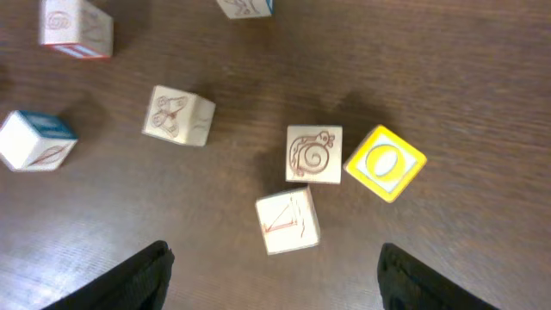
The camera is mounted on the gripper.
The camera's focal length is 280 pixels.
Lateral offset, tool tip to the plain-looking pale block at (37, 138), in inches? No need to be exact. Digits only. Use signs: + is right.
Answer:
-6
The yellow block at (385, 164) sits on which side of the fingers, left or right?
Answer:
right
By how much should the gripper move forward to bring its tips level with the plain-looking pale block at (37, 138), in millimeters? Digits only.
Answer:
106
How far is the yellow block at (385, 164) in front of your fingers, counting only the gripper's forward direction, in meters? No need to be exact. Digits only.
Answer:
0.06
